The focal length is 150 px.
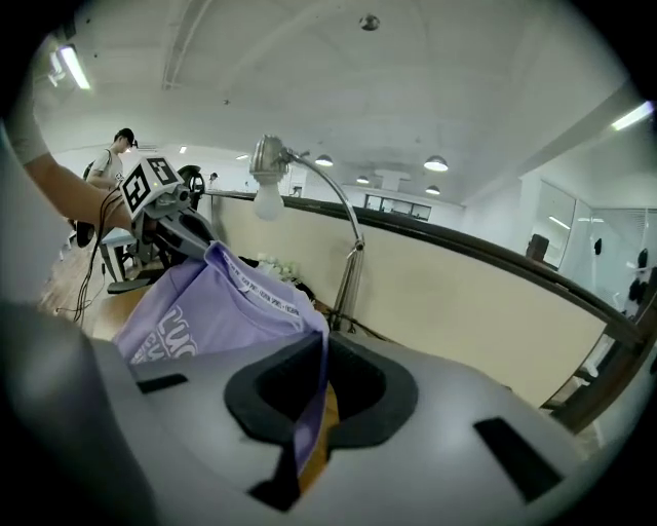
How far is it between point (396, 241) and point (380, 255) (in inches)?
1.82

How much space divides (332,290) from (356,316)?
9.7cm

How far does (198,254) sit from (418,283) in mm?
393

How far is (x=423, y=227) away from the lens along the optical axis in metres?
0.29

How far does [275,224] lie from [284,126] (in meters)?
4.40

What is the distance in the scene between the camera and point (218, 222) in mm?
850

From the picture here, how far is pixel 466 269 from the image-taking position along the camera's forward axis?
0.23 m

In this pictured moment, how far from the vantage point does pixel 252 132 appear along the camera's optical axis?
3.07 m

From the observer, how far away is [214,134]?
262.4 centimetres

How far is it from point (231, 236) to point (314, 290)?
594 mm

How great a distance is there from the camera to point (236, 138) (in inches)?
120.03

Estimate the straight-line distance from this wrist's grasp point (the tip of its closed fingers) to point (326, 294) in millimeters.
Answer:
329

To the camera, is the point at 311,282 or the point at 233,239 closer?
the point at 311,282

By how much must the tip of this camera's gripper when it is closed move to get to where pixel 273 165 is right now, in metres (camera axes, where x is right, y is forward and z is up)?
(-0.066, 0.079, 0.175)

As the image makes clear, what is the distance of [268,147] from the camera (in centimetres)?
17.8

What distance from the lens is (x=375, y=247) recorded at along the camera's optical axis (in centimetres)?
33.3

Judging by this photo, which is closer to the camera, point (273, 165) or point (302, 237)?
point (273, 165)

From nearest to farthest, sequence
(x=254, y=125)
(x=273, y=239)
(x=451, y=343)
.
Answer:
(x=451, y=343)
(x=273, y=239)
(x=254, y=125)

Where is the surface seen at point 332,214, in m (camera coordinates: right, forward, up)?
(0.010, 0.386, 0.107)

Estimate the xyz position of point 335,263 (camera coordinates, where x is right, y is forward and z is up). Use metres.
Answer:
(0.018, 0.399, -0.019)

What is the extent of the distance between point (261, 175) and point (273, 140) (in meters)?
0.05

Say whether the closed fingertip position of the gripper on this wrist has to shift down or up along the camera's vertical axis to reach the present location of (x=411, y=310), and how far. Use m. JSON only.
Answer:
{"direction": "down", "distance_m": 0.067}

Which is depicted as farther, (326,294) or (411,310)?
(326,294)

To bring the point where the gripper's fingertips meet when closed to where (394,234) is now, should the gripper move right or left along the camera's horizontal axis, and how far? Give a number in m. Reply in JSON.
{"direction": "right", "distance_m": 0.145}

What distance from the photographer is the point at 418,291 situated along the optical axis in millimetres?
292

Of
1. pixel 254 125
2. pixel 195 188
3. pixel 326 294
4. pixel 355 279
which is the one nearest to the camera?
pixel 355 279

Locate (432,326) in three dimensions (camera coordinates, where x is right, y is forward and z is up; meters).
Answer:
(0.226, 0.281, -0.151)
